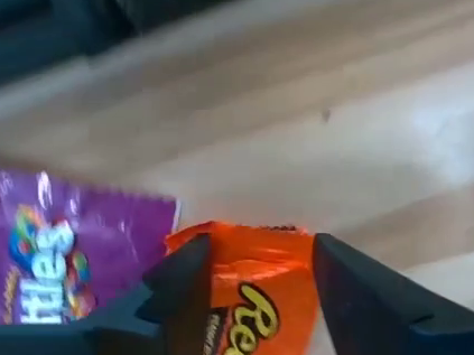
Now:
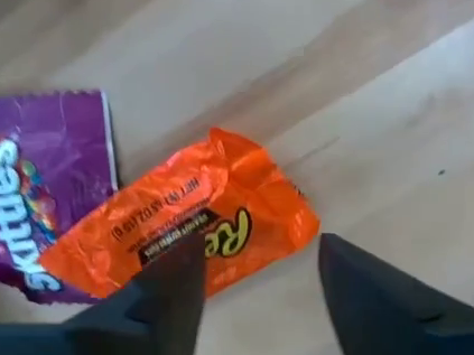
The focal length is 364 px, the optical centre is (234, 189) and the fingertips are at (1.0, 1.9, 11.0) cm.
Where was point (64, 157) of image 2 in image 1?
[121, 258]
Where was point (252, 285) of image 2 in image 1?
out of view
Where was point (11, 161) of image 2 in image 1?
[63, 250]
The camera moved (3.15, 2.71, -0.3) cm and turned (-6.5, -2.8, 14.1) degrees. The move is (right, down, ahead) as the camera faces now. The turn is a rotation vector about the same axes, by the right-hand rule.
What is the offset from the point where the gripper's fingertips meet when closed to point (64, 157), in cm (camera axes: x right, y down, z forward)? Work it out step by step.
Same point in image 1: (121, 258)
Lens distortion: small
Without the rotation = (121, 258) rotated by (6.5, 2.8, -14.1) degrees = (156, 238)
Parallax in x = 156 − 64 = 92 px
Pixels from centre = 156 − 234 = -78 px
Depth = (focal length × move right − pixels from centre × move ahead) / parallax = (364 × 3.15 − (-78) × (-0.3)) / 92 = (1146.6 − 23.4) / 92 = 1123.2 / 92 = 12.2 cm
Right of the camera = (x − centre x) × depth / focal length = (64 − 234) × 12.2 / 364 = -5.7 cm
Down from the camera = (y − centre y) × depth / focal length = (157 − 189) × 12.2 / 364 = -1.1 cm
Offset = (right, down, depth) − fingertips = (-5.7, -1.1, 12.2) − (1.0, 1.9, 11.0) = (-6.7, -3.0, 1.2) cm
Is that point where the fingertips would close? no
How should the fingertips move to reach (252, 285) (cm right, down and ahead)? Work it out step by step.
Same point in image 1: out of view, so can't triangulate
Depth by eye ≈ 14.5 cm
Right of the camera = (x − centre x) × depth / focal length = (252 − 234) × 14.5 / 364 = 0.7 cm
Down from the camera = (y − centre y) × depth / focal length = (285 − 189) × 14.5 / 364 = 3.8 cm
Offset = (right, down, depth) − fingertips = (0.7, 3.8, 14.5) − (1.0, 1.9, 11.0) = (-0.3, 1.9, 3.5) cm
Is that point where the fingertips would close? no
